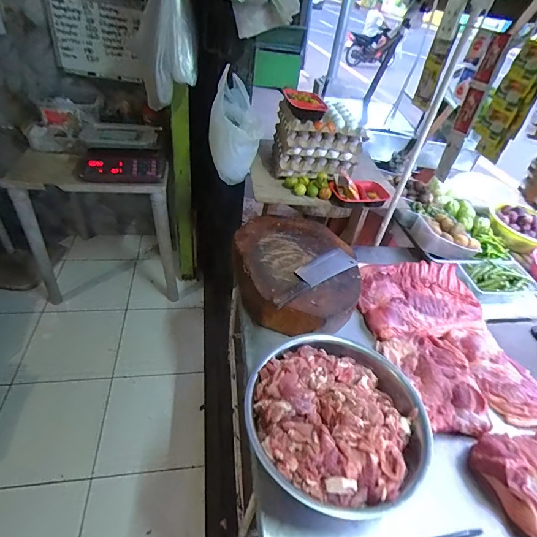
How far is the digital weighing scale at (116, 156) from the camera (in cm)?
148.8
